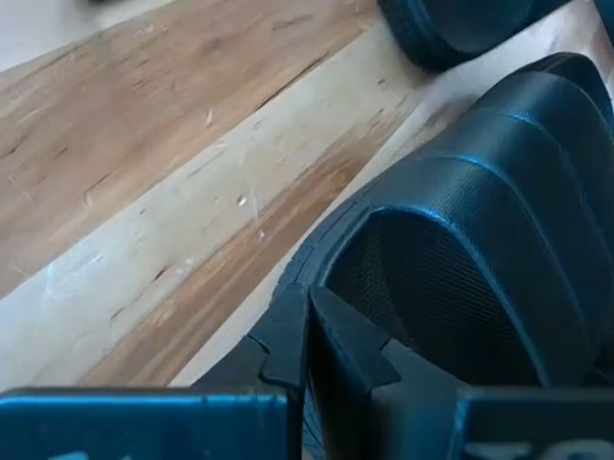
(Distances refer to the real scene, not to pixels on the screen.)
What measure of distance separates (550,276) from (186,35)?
14.0 centimetres

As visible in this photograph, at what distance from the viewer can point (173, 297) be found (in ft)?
0.37

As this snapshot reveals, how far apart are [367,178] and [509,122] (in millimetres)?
56

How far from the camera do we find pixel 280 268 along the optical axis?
0.14m

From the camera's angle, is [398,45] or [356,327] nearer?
[356,327]

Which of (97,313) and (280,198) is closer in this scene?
(97,313)

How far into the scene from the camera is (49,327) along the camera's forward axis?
0.305ft

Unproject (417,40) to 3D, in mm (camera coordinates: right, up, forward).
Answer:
(55, 94, 210)

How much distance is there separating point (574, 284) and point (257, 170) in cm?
11.3

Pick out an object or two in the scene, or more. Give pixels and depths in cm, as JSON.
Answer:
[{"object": "black slide", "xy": [477, 256], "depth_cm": 11.8}]

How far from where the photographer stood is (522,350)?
12.4 cm

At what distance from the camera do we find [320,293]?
99 millimetres

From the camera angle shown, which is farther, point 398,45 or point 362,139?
point 398,45

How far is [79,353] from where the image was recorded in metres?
0.10

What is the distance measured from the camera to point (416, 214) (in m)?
0.12

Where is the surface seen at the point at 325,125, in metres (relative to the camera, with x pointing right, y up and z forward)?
(0.007, 0.042, 0.167)

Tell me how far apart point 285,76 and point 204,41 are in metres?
0.04

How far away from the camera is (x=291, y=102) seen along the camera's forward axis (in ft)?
0.52
